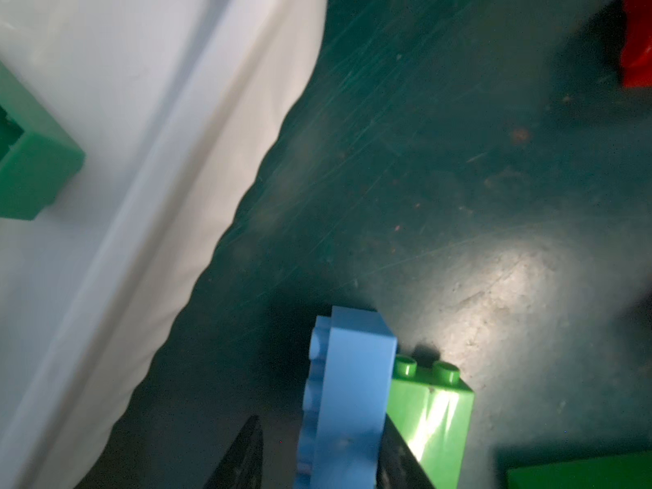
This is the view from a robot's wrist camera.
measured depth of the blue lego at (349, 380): 0.076 m
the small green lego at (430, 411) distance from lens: 0.091 m
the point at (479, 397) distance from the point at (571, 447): 0.043 m
